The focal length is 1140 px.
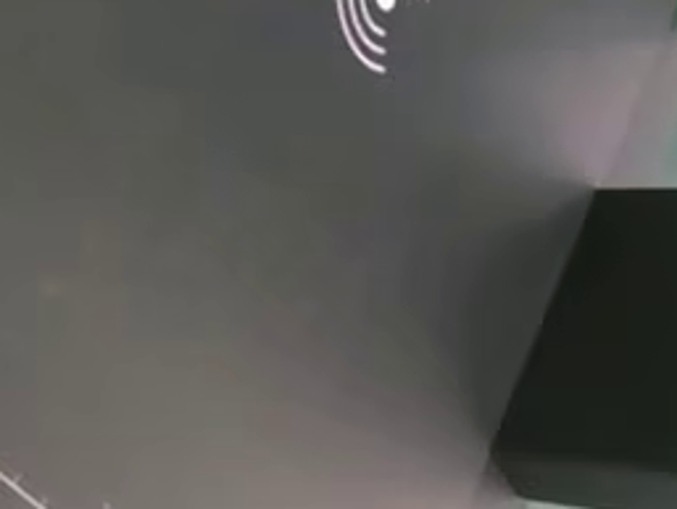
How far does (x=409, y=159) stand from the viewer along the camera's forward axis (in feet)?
1.254

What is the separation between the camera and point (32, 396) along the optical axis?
266 mm

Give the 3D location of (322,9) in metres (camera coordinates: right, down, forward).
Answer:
(-0.004, -0.072, 0.347)

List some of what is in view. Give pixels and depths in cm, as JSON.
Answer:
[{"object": "plate", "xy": [230, 32], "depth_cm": 31.6}]

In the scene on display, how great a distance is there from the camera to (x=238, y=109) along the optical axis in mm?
318

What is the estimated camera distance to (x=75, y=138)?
0.902 feet

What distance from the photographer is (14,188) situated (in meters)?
0.262

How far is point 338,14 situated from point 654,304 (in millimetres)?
172

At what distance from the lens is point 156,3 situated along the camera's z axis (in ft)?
0.966

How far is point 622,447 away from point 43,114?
0.236 m

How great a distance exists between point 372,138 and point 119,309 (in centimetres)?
11.5

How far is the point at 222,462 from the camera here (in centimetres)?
31.4

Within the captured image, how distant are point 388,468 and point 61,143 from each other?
16.2 centimetres

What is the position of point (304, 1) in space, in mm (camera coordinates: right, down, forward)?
(-9, -72, 339)

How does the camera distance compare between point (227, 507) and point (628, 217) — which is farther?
point (628, 217)

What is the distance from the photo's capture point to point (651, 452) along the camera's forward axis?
39.3cm
